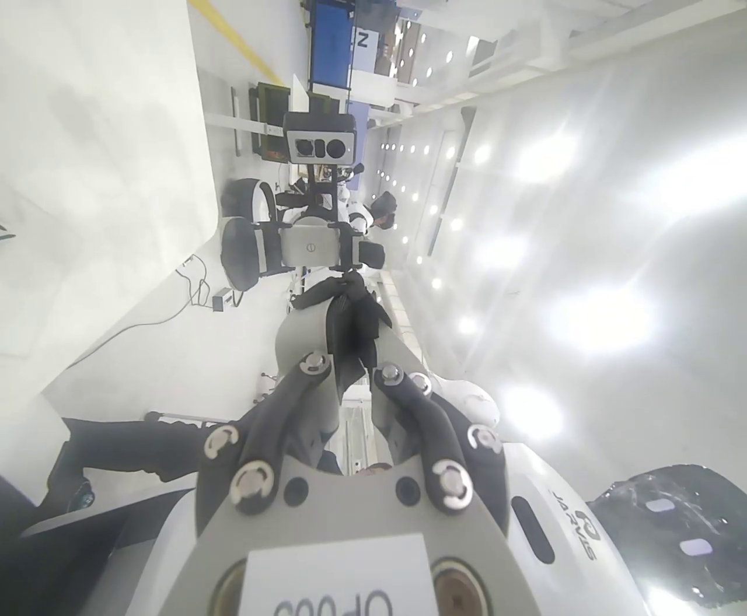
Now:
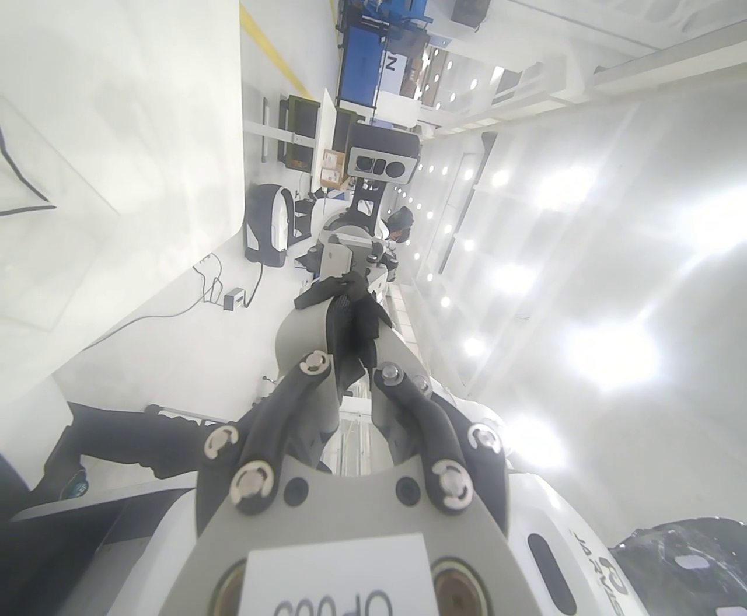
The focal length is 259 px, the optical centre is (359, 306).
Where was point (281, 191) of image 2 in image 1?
[260, 185]
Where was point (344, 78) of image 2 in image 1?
[315, 59]
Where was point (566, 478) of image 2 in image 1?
[561, 442]
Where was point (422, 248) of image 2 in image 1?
[410, 231]
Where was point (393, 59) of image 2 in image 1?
[364, 35]
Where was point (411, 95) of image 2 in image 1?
[386, 73]
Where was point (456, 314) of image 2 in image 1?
[447, 295]
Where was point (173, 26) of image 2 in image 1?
[114, 33]
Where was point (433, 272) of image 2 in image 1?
[423, 254]
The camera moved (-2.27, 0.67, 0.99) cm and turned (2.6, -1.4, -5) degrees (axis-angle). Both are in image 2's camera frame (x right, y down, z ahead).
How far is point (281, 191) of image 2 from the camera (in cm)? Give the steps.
Same point in image 1: (260, 185)
Lens distortion: small
Corrected for the turn = (260, 185) rotated by (-2.6, 1.4, 5) degrees = (279, 192)
Parallax in x = 279 - 281 = -2 px, too small to triangulate
Depth by eye ≈ 225.9 cm
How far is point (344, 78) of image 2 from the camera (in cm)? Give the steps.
Same point in image 1: (315, 59)
Lens distortion: small
Corrected for the turn = (315, 59) rotated by (-2.6, 1.4, 5) degrees = (343, 79)
Parallax in x = 343 - 344 = -1 px, too small to triangulate
Depth by eye ≈ 450.7 cm
